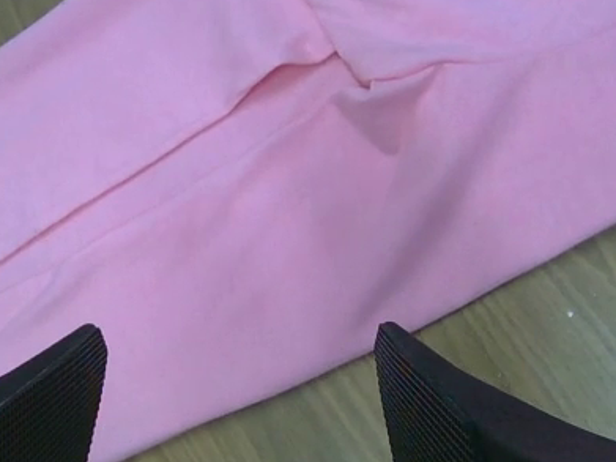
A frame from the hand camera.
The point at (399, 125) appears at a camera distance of 25 centimeters.
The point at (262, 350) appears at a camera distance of 26 centimeters.
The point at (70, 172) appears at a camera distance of 30 centimeters.
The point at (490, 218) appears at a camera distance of 24 centimeters.
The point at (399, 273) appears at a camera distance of 25 centimeters.
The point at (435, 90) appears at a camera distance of 25 centimeters.
